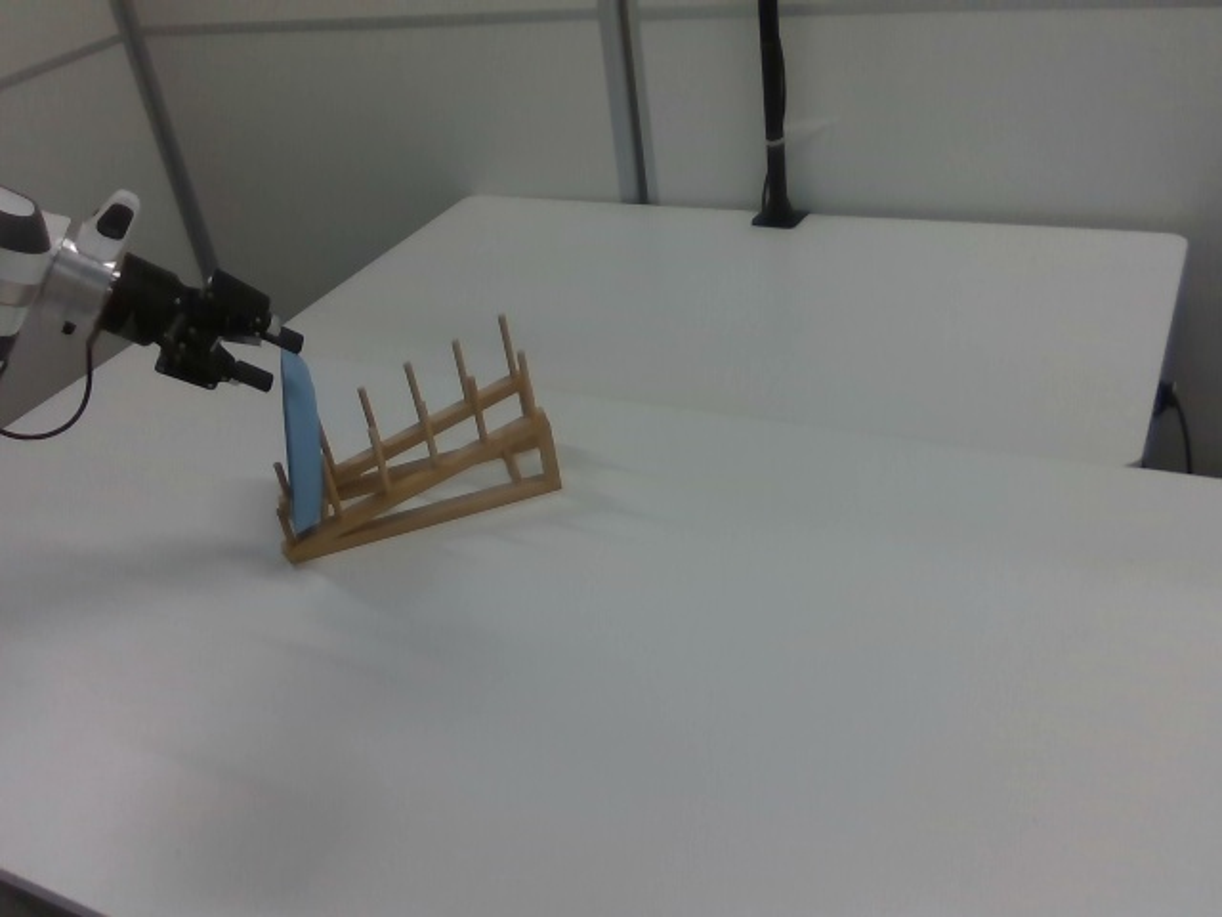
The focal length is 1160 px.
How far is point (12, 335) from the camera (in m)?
0.957
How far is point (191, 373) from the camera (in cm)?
114.5
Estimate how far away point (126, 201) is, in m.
1.032
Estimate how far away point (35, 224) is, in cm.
93.9
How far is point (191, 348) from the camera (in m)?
1.106
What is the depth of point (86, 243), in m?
1.019
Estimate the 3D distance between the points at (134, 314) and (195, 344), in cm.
7.5
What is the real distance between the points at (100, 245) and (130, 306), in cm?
5.8
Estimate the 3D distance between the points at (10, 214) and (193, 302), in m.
0.183
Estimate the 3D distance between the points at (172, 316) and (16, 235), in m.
0.183
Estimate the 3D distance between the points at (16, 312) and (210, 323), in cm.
18.2
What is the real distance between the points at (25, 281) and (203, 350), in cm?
20.7
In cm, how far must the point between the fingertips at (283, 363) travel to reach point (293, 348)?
3.9
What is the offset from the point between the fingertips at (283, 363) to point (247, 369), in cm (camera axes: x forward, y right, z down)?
0.8, -3.9, 0.5
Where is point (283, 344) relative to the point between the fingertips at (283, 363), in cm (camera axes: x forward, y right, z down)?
-3.7, 1.0, -1.5
